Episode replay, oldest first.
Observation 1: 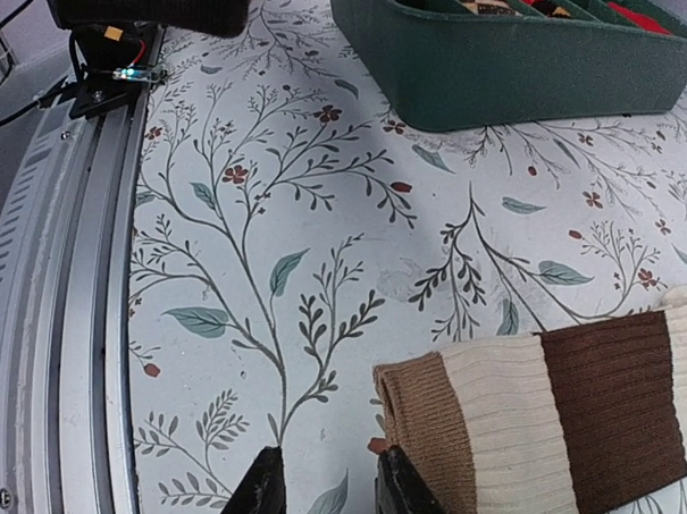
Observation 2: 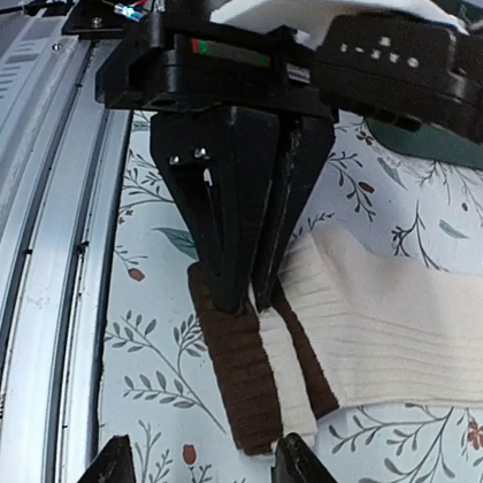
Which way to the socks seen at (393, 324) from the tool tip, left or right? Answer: Right
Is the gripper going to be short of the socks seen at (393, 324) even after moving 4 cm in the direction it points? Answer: Yes
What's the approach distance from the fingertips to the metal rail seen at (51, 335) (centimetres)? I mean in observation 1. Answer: 7.5 cm
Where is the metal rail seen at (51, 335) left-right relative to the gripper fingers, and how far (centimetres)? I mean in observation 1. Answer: Left 14.7 cm
